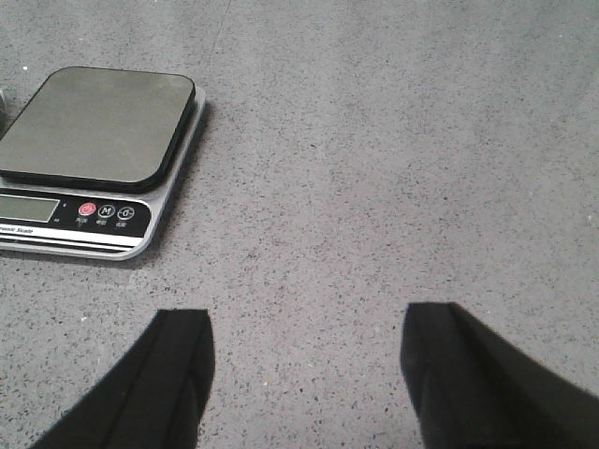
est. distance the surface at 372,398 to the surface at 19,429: 20.5 cm.
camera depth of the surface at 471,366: 8.7 cm.
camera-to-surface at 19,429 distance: 26.4 cm.
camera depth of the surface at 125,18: 57.5 cm.
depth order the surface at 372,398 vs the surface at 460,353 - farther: The surface at 372,398.
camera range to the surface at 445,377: 8.4 cm.
